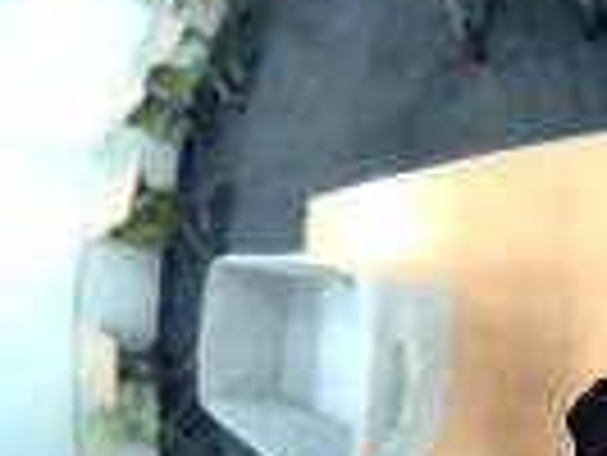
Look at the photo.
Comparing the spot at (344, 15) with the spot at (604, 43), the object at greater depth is the spot at (344, 15).
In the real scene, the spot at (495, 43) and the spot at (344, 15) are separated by 103 cm, point to point.
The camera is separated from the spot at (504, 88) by 103 cm.
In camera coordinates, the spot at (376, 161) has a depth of 140 cm.
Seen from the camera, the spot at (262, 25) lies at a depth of 262 cm.
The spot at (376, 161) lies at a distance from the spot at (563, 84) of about 75 cm.
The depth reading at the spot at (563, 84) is 87 cm.
